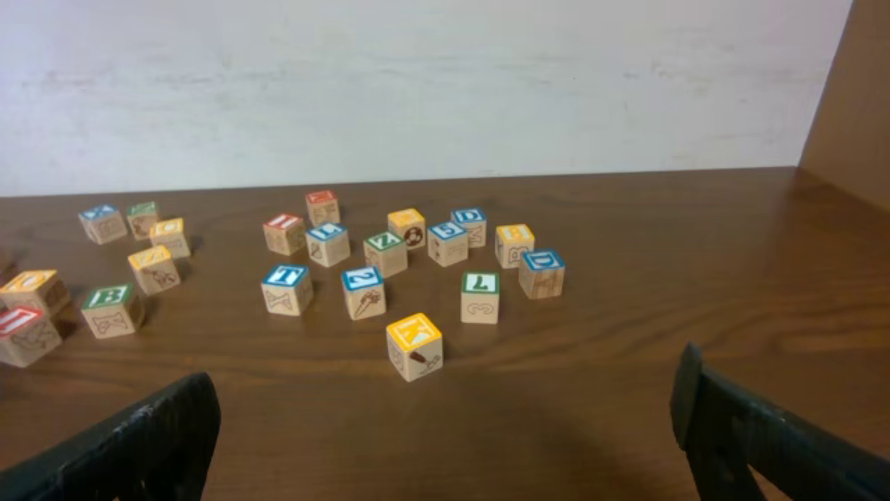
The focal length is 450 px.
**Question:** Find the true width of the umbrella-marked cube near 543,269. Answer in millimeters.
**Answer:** Looks like 37 mm.

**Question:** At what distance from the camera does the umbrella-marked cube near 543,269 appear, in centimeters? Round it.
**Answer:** Looks like 38 cm.

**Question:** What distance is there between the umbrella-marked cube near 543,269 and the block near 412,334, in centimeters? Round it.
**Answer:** Somewhere around 13 cm.

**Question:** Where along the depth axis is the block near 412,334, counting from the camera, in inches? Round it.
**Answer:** The depth is 12 in.

